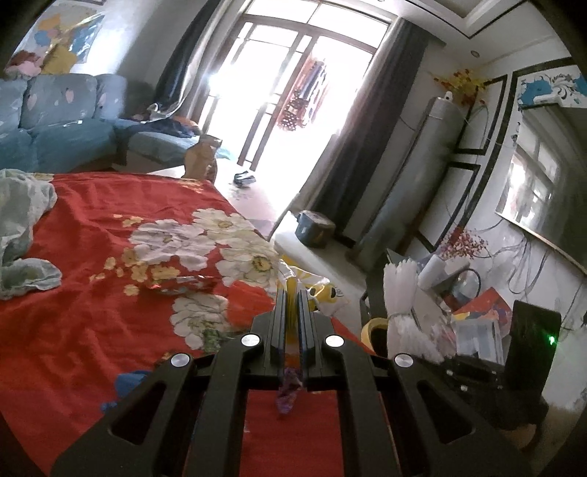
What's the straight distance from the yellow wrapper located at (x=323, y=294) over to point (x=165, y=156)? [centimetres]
Roughly 174.2 cm in a straight line.
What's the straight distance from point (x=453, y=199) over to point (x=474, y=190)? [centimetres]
Roughly 25.7 cm in a straight line.
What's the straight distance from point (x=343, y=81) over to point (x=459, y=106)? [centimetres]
Roughly 144.4 cm in a straight line.
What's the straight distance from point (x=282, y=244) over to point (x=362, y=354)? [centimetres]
Roughly 174.1 cm in a straight line.
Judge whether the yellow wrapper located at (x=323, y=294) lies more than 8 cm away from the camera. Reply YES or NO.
YES
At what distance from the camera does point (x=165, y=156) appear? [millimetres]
Its depth is about 1421 mm.
